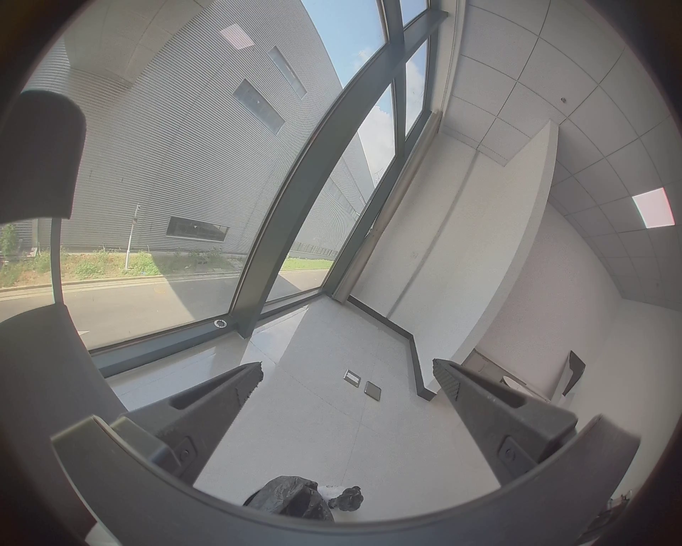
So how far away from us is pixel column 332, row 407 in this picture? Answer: 0.840 meters.
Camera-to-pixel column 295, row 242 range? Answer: 1.237 meters.
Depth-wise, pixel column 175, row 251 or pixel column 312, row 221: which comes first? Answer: Pixel column 175, row 251.
